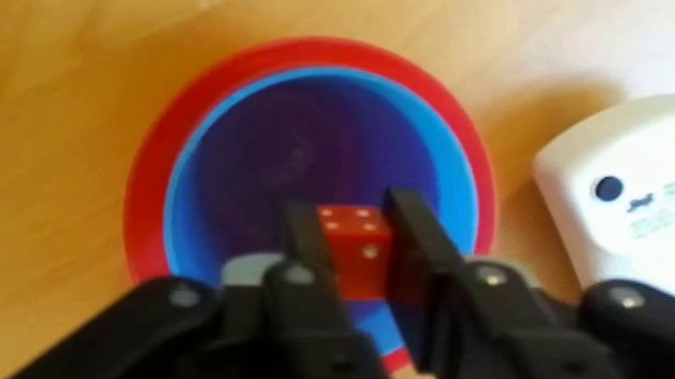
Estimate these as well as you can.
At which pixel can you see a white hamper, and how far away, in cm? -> There isn't a white hamper in this view.
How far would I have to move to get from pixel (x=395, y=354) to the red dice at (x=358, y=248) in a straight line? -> Straight-line distance, pixel (x=395, y=354) to the red dice at (x=358, y=248): 5.8cm.
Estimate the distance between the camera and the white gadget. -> The white gadget has a depth from the camera of 28.7cm.
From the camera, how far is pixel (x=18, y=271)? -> In camera coordinates, pixel (x=18, y=271) has a depth of 28.8cm.
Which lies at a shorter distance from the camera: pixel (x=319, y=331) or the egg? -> I don't see the egg anywhere in the frame.
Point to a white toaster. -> There isn't a white toaster in this view.
